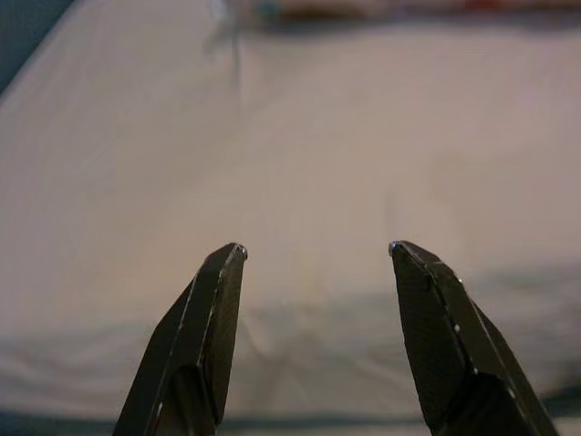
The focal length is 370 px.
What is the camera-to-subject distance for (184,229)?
0.287m

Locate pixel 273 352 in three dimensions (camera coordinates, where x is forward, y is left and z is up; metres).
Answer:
(0.236, 0.011, -0.085)

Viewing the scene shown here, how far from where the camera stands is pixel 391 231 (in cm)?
23.9

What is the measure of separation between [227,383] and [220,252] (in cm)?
3.3

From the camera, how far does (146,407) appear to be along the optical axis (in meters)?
0.061

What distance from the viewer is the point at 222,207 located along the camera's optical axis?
29.2 centimetres

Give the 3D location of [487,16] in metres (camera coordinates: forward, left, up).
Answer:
(0.343, -0.183, 0.187)

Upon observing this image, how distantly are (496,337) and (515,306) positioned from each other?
163 millimetres

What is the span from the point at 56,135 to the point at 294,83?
29.3 centimetres

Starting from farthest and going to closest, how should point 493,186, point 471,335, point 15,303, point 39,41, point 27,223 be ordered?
point 39,41 > point 27,223 > point 15,303 > point 493,186 > point 471,335

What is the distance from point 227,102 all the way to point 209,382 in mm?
352

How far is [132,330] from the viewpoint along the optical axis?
247 mm

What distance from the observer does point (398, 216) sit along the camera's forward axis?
244 mm

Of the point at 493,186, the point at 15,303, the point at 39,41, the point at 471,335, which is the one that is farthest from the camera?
the point at 39,41

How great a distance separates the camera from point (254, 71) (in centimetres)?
40.9

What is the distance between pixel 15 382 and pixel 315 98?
338mm

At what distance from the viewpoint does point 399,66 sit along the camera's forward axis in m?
0.340

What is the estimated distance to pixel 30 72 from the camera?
1.963ft

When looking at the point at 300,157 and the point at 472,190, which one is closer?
the point at 472,190

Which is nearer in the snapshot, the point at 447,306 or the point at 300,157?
the point at 447,306

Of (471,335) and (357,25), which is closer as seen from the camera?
(471,335)

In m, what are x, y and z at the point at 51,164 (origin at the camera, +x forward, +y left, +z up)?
(0.402, 0.258, 0.058)

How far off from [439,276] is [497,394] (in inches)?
1.02
